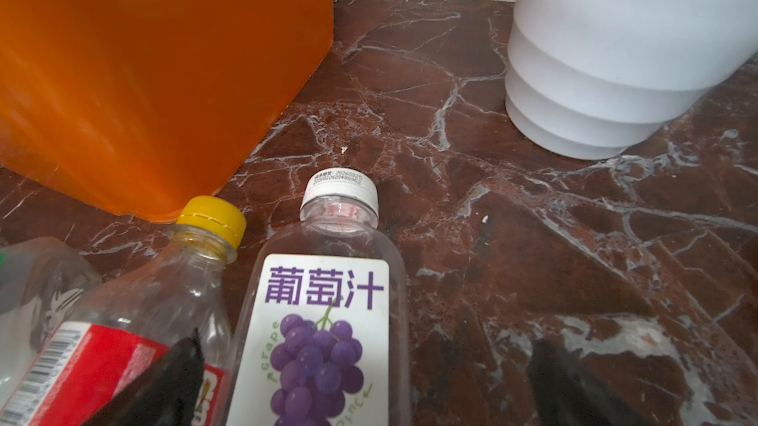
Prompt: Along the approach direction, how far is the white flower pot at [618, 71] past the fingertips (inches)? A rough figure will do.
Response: 4 in.

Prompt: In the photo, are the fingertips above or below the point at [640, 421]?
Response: Above.

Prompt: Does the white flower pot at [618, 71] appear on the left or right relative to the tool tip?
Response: Right.

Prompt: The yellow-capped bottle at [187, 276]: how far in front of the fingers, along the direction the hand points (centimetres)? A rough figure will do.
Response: 4 cm.

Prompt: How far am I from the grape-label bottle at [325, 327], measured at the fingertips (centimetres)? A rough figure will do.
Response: 3 cm.

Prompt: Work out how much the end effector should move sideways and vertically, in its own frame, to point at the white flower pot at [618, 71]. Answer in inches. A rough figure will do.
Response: Right: 5 in, then up: 2 in.

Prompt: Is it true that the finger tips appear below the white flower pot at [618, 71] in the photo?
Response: Yes.

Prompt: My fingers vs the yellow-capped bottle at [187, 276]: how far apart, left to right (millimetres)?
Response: Left: 67 mm.

